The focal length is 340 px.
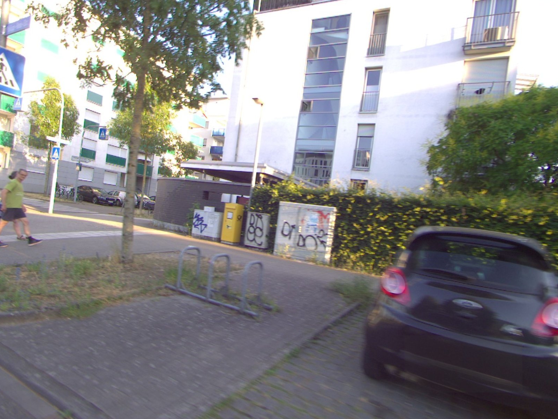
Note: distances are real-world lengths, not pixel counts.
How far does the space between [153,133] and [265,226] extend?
13.8 m

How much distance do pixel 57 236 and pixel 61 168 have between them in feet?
93.9

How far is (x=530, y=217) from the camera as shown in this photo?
7.45 m

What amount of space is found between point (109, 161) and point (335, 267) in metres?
35.5

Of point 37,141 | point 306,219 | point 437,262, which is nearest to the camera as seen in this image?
point 437,262

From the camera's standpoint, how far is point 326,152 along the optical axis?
775 inches

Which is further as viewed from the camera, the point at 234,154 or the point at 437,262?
the point at 234,154

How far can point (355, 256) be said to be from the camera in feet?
29.6

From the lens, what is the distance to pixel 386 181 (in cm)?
1694

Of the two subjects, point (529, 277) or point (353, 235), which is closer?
point (529, 277)

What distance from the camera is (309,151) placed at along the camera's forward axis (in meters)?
20.9

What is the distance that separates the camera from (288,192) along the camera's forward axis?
10.2m

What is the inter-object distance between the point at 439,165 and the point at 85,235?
11.3 meters

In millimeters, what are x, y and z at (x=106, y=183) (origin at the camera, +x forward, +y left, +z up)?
(37609, 19141, 2759)

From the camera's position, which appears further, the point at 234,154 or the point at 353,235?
the point at 234,154

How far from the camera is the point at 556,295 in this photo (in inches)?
103

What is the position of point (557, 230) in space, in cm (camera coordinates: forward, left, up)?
(722, -567, -43)

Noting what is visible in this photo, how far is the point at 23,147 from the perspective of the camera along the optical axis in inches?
1173

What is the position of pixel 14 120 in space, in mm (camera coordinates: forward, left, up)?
(28975, 22764, 7336)

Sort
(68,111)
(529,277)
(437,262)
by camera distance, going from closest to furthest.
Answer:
(529,277)
(437,262)
(68,111)

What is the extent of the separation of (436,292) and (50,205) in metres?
26.2

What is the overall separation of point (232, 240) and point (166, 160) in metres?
31.2

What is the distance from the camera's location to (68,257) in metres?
6.79
